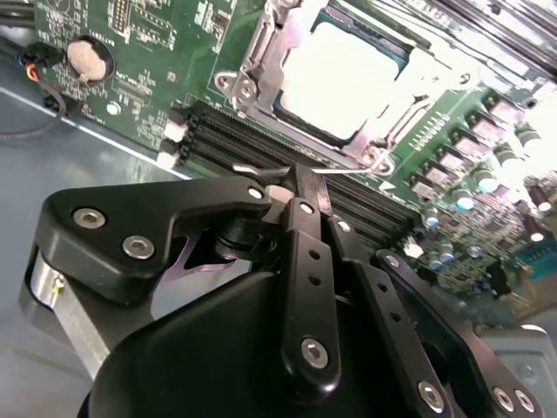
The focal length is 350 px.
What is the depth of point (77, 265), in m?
0.070
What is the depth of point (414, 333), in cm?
8.3
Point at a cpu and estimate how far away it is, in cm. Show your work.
Pixel: (341, 73)
Edge pixels: (291, 54), (381, 109)
Size in pixels = sqrt((381 - 291)**2 + (109 - 54)**2) = 105 px
True size ~ 4.7 cm
Depth = focal length * true size / size in pixels = 350 * 4.7 / 105 = 15.7 cm
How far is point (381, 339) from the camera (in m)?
0.077
